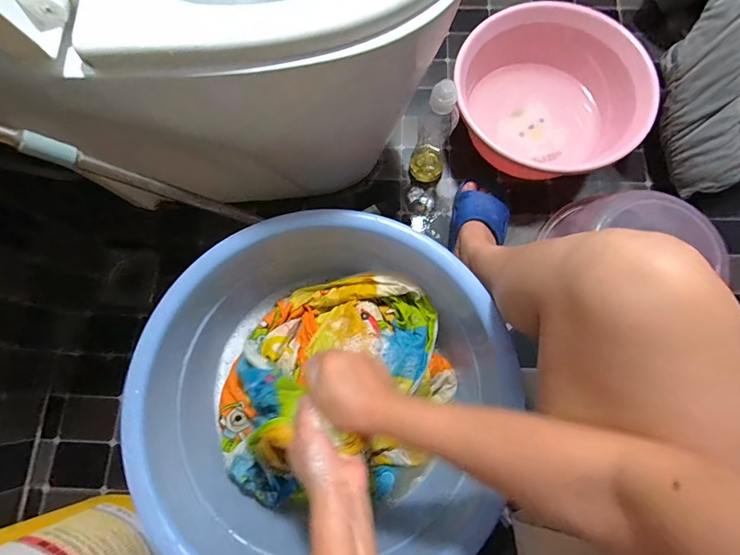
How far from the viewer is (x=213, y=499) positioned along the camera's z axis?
0.525 m

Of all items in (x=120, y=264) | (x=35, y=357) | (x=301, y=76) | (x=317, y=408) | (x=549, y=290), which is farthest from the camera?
(x=120, y=264)

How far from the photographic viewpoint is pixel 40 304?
2.154ft

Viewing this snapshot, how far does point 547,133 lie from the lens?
2.682 ft

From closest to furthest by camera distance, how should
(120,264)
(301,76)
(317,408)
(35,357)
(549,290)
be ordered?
(549,290), (317,408), (301,76), (35,357), (120,264)

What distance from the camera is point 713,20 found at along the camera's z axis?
66.0cm

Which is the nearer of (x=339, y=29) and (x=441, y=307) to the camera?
(x=339, y=29)

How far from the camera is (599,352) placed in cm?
29.5

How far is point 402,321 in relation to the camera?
0.597 m

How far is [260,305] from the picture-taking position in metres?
0.678

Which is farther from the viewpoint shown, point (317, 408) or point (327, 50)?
point (327, 50)

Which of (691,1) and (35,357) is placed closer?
(35,357)

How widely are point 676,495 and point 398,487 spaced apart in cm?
44.3

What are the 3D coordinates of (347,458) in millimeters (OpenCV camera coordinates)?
(-23, 185, 394)

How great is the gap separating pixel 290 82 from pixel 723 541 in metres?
0.633

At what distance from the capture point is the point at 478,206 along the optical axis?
0.710 meters

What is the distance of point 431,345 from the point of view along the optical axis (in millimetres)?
593

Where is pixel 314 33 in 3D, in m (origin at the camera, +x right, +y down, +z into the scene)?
(-0.064, -0.282, 0.445)

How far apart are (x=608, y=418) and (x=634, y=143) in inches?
23.52

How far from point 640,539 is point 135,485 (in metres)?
0.506

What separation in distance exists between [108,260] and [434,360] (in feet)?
2.106

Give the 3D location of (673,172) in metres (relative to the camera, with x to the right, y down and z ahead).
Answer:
(0.574, -0.198, 0.728)

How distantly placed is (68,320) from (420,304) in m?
0.624
